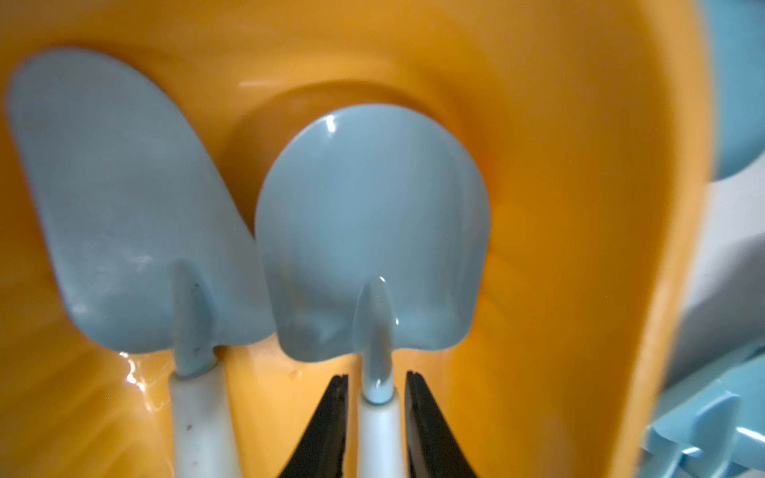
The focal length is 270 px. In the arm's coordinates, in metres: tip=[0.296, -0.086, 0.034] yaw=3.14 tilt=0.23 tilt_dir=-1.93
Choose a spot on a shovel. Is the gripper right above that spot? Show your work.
Shovel: pixel (157, 267)
Where the gripper would land: (378, 385)
Offset right in the picture ≈ -0.072 m
Offset up in the picture ≈ 0.041 m
Picture right, in the arm's axes = (cos(yaw), sin(yaw)) = (cos(3.14), sin(3.14)) = (-1.000, 0.002)
Picture up, in the arm's axes = (-sin(yaw), cos(yaw)) = (-0.002, -1.000)
Move = offset right × picture right + offset up × picture up = -0.072 × (-1.000, 0.002) + 0.041 × (-0.002, -1.000) = (0.072, -0.041) m
Goal = tip + move = (0.296, -0.086) + (0.072, -0.041) = (0.368, -0.127) m
Distance to move = √(0.072² + (-0.041)²) = 0.083 m
Lined up (within 0.02 m)? 0.083 ≥ 0.02, so no
